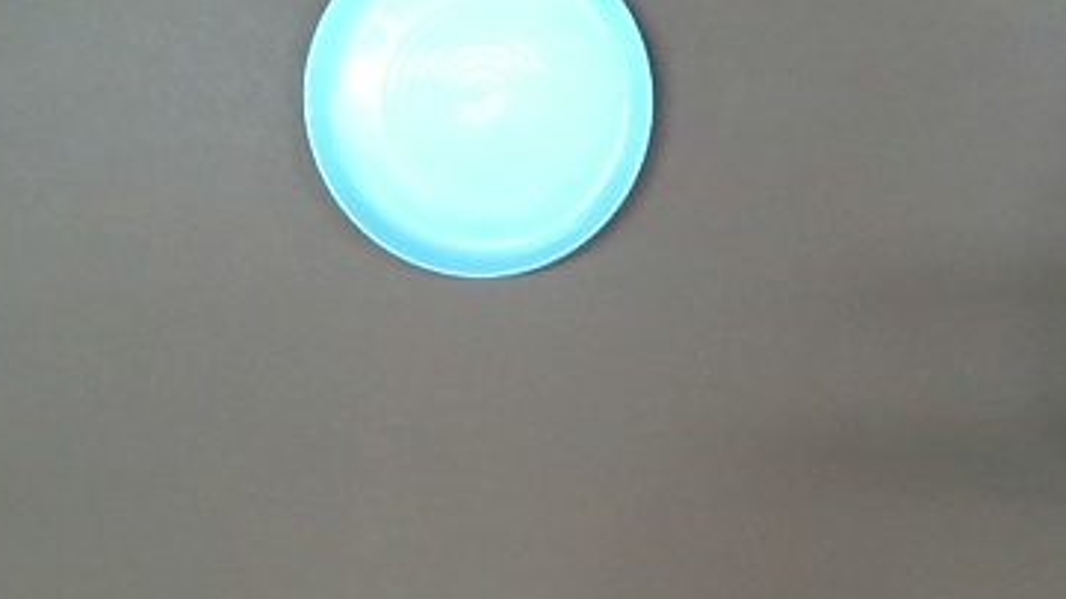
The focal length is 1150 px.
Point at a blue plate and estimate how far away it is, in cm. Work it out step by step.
Pixel: (479, 95)
Endpoints: (302, 100), (654, 100)
Apparent span = 654 − 302 = 352 px
True span ≈ 18.8 cm
Distance = focal length × true span / apparent span = 1150 × 18.8 / 352 = 61.4 cm
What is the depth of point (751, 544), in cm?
66.1
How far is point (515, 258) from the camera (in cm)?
62.4
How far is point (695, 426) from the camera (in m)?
0.650
